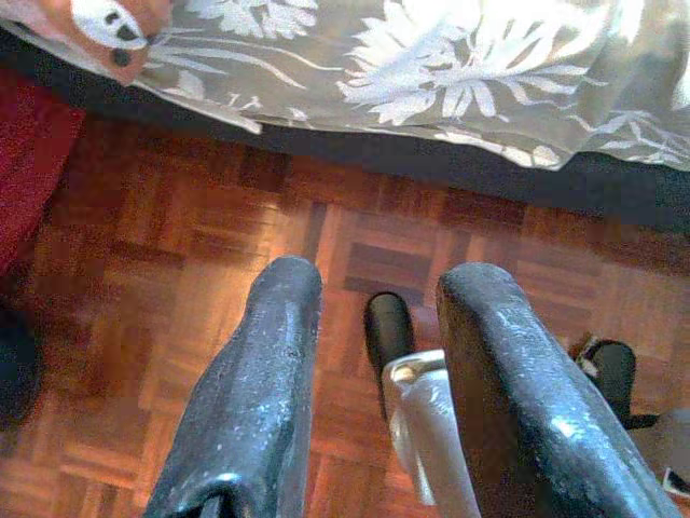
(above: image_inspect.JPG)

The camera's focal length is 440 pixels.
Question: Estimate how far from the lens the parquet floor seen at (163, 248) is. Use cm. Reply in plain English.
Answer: Somewhere near 70.4 cm.

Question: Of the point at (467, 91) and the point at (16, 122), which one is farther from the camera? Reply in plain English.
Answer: I'd go with the point at (16, 122).

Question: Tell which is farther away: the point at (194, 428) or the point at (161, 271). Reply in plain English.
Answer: The more distant is the point at (161, 271).

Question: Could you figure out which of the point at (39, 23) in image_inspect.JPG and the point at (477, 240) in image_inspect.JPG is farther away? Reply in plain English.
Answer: Probably the point at (477, 240) in image_inspect.JPG.

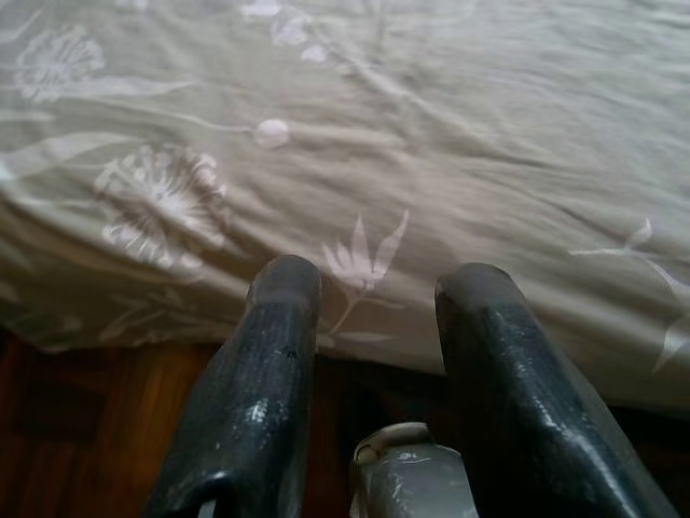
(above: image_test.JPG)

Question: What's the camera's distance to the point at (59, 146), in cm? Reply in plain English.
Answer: I'd estimate 26.7 cm.

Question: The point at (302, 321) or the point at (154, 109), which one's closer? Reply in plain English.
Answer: That would be the point at (302, 321).

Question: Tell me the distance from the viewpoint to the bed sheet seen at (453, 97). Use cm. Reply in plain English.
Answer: I'd estimate 27.4 cm.

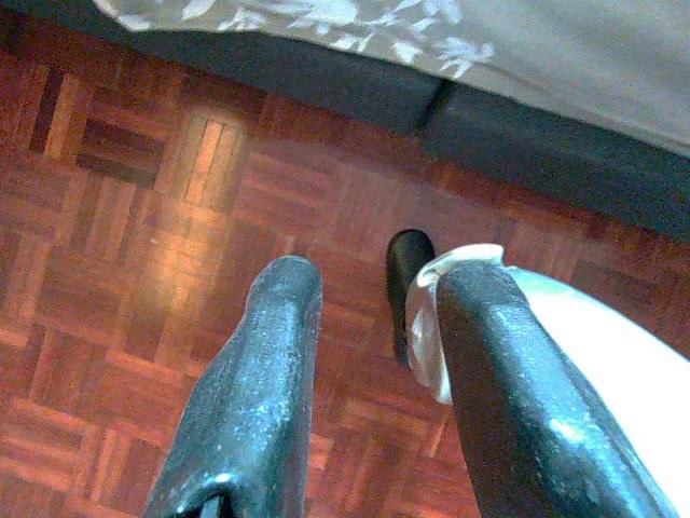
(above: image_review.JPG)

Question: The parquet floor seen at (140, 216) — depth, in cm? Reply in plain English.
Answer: Maybe 67.2 cm.

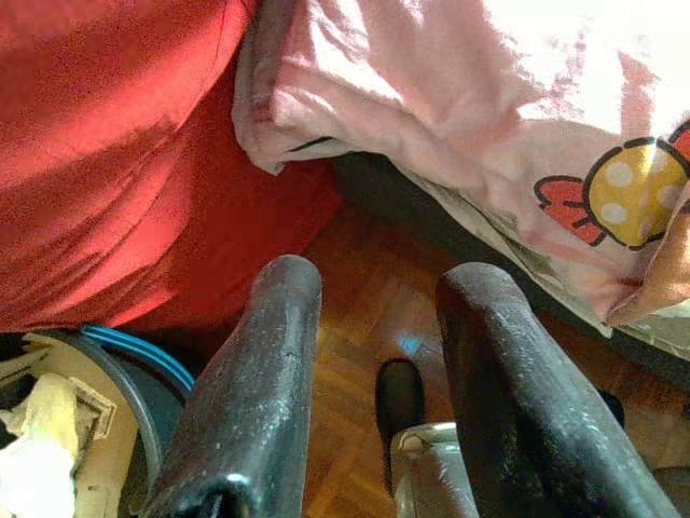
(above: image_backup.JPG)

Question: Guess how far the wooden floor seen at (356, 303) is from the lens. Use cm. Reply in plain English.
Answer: 68.5 cm or so.

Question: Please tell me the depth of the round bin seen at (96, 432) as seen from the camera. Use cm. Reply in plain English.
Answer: Around 48.6 cm.

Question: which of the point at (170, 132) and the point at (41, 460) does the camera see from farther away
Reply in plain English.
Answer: That's the point at (41, 460).

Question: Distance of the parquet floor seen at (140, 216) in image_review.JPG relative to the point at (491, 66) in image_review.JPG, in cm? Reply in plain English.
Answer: Best guess: 55.6 cm.

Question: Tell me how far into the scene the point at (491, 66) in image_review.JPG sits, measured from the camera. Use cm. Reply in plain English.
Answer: I'd estimate 32.9 cm.

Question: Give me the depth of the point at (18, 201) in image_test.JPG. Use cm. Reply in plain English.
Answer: Approximately 26.3 cm.

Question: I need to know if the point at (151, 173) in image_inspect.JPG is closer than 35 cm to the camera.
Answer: No

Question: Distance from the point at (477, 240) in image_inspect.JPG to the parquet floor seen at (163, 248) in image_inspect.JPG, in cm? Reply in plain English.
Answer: Around 50.3 cm, point to point.

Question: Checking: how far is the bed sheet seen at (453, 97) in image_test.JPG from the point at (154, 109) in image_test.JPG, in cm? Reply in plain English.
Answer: Around 18.8 cm, point to point.

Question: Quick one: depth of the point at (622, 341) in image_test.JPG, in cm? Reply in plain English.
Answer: The depth is 25.4 cm.

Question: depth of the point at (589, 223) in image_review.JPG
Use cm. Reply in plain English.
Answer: I'd estimate 65.9 cm.

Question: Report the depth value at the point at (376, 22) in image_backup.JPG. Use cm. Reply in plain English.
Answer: 26.6 cm or so.

